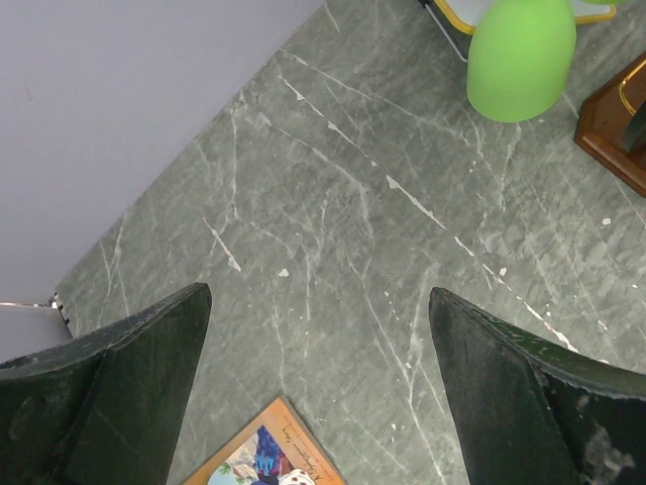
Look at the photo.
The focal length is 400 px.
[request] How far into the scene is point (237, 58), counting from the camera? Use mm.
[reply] 562 mm
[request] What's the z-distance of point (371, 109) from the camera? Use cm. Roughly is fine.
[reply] 52 cm
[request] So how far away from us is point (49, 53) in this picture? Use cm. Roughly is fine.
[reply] 41 cm
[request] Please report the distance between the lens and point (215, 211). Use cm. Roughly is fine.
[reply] 57 cm
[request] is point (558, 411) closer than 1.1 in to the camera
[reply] no
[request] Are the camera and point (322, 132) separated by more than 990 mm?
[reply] no
